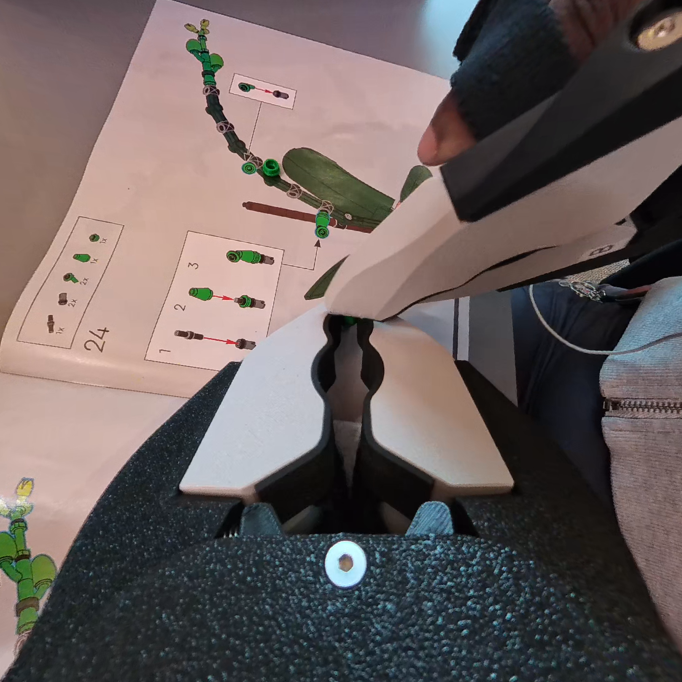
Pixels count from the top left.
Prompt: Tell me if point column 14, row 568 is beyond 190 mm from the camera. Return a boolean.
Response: False

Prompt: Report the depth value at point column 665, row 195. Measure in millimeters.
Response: Depth: 85 mm.

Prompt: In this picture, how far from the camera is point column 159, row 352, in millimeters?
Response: Around 131 mm.

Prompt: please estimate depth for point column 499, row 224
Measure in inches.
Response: The depth is 3 in.

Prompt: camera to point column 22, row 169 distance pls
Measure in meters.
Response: Estimated at 0.14 m.

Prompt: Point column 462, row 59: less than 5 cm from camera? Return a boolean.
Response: False

